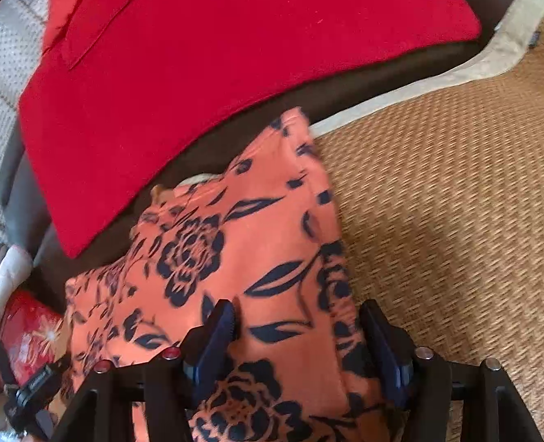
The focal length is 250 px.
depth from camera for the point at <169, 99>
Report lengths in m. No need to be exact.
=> Approx. 0.31 m.
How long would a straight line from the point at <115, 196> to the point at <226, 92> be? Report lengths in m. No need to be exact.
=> Approx. 0.27 m.
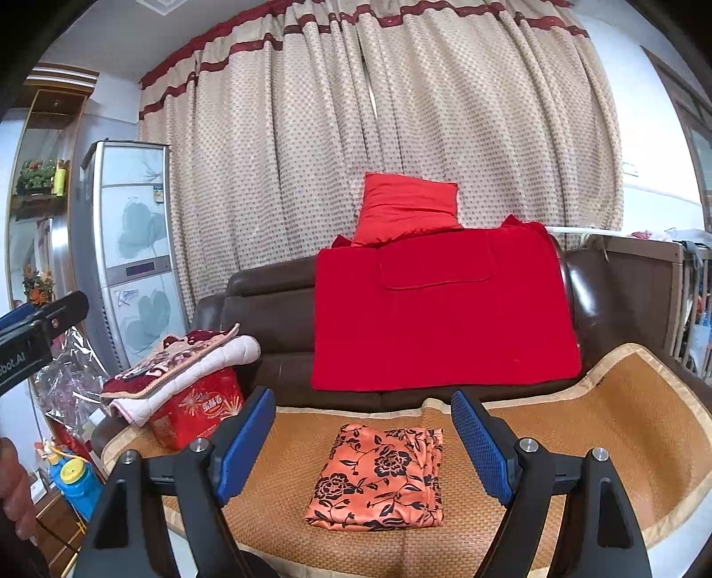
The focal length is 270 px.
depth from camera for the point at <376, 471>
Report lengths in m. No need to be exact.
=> Approx. 0.47 m.
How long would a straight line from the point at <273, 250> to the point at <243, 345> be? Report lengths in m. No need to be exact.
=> Approx. 0.55 m.
